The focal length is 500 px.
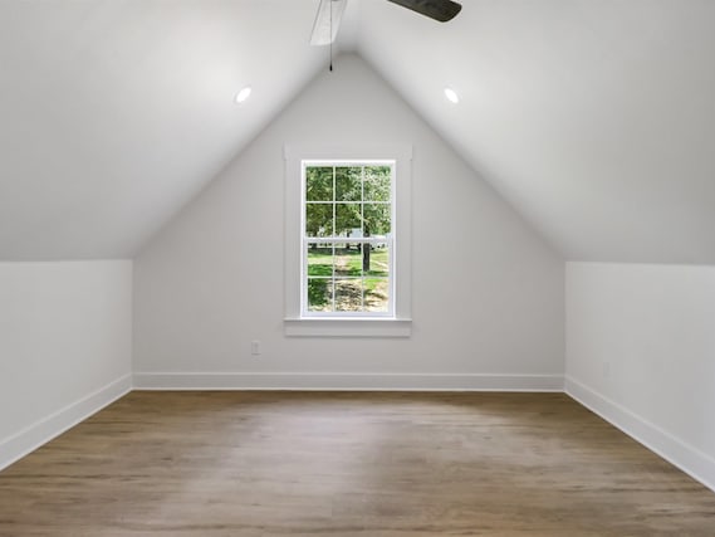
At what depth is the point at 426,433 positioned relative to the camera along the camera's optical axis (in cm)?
336

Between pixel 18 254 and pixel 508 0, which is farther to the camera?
pixel 18 254

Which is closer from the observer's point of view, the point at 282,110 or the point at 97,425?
the point at 97,425

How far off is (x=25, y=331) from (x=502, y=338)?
11.8ft

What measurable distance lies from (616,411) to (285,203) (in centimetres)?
311

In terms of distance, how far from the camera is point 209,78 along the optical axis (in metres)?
3.00

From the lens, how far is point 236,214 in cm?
447

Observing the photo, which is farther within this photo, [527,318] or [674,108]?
[527,318]

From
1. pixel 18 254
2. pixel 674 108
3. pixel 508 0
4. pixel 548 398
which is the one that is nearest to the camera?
pixel 674 108

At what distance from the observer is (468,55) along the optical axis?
2826mm

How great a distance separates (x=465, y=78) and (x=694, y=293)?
1.82 metres

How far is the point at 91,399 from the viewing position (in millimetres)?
3772

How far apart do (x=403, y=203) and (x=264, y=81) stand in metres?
1.58

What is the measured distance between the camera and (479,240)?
4.45 meters

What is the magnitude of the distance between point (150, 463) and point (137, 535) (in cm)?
78

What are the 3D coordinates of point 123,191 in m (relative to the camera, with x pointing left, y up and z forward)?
(1.51, 0.50, 3.24)

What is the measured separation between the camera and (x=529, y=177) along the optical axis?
3512 millimetres

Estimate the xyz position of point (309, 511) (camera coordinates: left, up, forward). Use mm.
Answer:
(223, -1134, 2332)

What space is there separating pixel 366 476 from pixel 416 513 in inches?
17.9

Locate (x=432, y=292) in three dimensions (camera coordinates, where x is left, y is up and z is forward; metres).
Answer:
(-0.68, -0.21, 4.46)

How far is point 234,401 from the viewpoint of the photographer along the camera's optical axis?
4.09 m

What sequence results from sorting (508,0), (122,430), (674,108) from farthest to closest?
(122,430) → (508,0) → (674,108)

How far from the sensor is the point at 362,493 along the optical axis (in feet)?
8.22
